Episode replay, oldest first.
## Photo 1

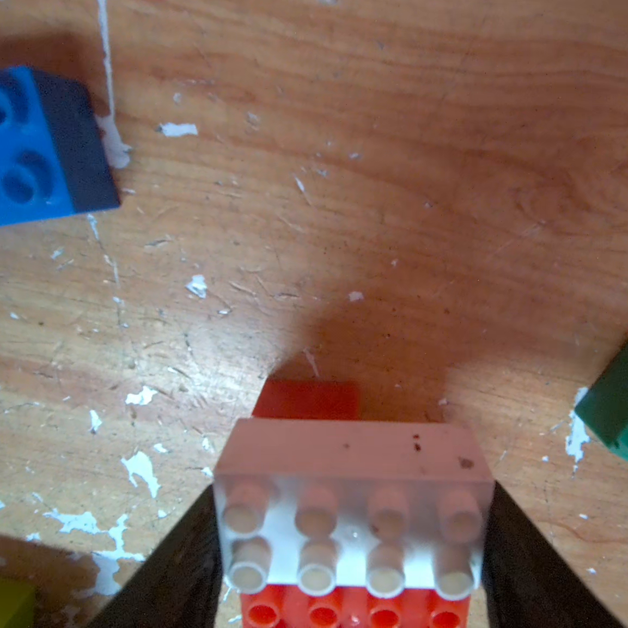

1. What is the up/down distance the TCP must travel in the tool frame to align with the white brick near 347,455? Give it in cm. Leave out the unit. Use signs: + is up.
+2.2
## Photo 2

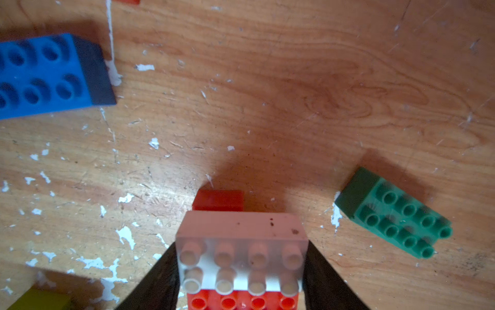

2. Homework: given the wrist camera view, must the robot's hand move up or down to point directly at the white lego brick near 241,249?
up
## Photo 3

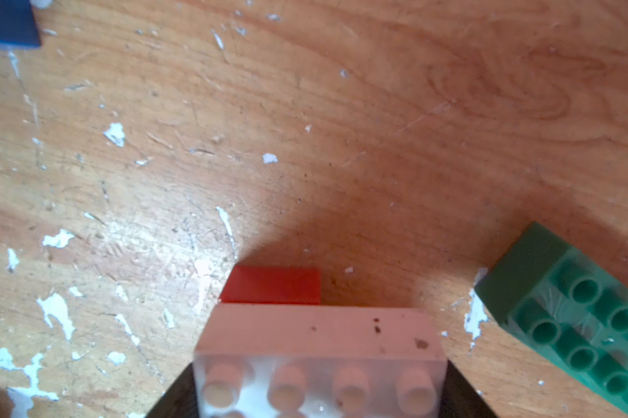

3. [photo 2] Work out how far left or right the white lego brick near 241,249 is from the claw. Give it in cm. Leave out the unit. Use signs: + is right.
-0.1
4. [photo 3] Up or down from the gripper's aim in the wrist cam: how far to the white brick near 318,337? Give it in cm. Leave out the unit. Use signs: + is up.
+1.9
